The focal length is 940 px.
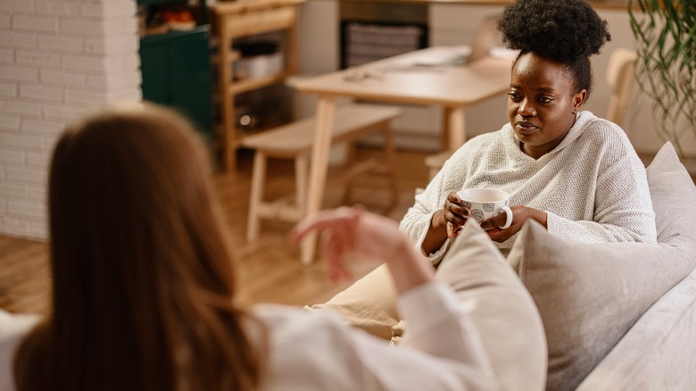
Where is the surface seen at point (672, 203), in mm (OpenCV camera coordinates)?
(701, 18, 2037)

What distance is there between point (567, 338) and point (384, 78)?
2.64 metres

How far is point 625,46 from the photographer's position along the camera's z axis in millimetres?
5164

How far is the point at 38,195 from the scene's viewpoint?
401 cm

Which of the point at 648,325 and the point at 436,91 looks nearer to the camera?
the point at 648,325

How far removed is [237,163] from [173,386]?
4.55 metres

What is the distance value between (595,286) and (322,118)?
8.16 ft

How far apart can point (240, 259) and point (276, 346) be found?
287 cm

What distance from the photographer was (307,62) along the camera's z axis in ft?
19.6

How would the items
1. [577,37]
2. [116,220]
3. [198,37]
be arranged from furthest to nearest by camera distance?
[198,37] > [577,37] > [116,220]

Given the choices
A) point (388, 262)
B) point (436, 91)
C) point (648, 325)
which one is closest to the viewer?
point (388, 262)

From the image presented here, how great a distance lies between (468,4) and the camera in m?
5.45

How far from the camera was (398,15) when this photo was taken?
18.5 feet

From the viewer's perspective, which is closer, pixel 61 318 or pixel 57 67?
pixel 61 318

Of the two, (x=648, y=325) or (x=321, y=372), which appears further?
(x=648, y=325)

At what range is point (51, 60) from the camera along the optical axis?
12.8ft

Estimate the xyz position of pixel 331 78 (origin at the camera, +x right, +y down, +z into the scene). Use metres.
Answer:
(-0.07, -0.49, 3.97)

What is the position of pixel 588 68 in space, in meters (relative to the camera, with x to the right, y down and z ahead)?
(0.53, -0.28, 2.09)

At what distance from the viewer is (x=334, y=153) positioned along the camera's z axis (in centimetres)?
546

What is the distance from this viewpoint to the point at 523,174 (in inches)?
82.0

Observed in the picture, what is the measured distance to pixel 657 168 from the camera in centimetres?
218

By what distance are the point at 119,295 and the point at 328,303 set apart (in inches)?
43.7

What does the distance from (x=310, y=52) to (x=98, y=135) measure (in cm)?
505
